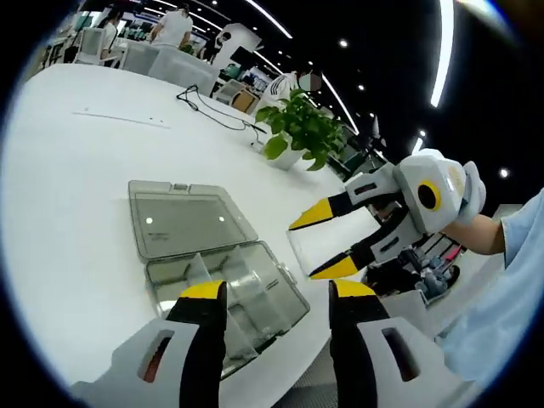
Compute the depth of pixel <251, 172> in camera coordinates.
Answer:
Around 485 mm.
So how far away from us is pixel <282, 60> in this picture?
Answer:
Around 4180 mm.
How far back from the lens is pixel <232, 324>?
Answer:
Around 123 mm.
